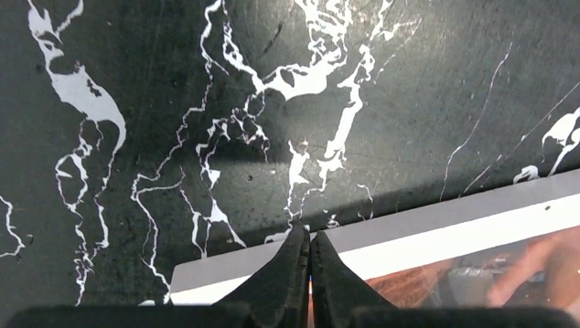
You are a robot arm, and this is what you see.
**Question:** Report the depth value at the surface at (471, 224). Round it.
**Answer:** 19 centimeters.

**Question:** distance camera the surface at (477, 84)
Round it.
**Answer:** 17 centimeters.

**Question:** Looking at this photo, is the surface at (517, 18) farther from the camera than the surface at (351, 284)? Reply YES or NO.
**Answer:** YES.

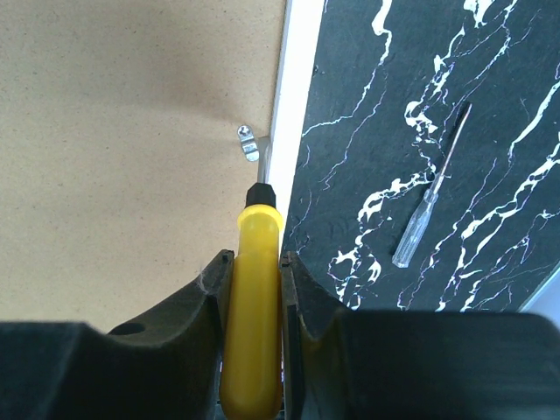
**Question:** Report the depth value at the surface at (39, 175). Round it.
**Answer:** 20 centimeters.

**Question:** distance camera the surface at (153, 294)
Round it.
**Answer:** 27 centimeters.

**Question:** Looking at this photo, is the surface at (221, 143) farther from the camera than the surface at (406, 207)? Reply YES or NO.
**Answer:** NO.

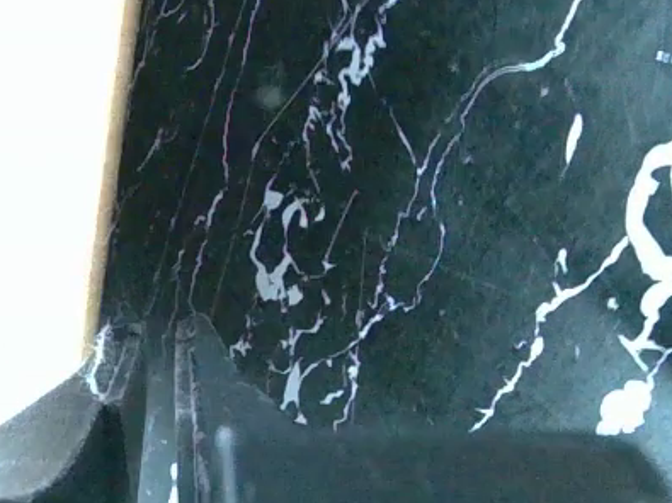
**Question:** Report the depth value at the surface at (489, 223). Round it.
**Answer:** 20 centimeters.

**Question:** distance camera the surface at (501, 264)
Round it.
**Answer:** 19 centimeters.

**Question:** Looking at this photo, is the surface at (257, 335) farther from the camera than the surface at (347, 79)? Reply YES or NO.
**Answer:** YES.

